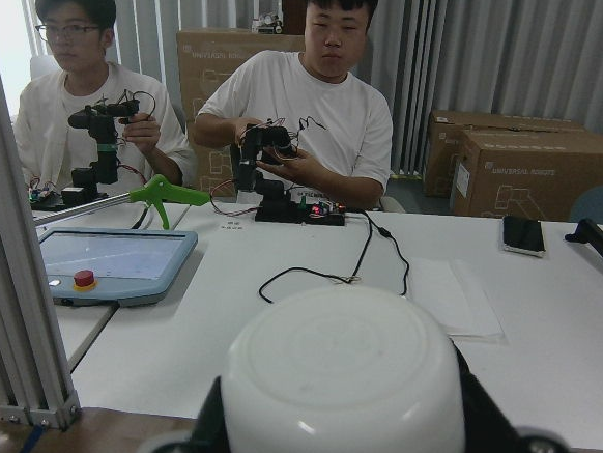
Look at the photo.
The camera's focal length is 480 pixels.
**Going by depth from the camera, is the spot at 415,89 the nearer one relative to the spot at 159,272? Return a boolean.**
False

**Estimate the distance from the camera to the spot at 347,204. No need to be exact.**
4 ft.

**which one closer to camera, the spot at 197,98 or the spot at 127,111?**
The spot at 127,111.

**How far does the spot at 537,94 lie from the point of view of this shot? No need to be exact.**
10 ft.

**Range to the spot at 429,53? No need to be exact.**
10 ft.

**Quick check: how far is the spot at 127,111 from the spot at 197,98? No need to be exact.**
6 ft.

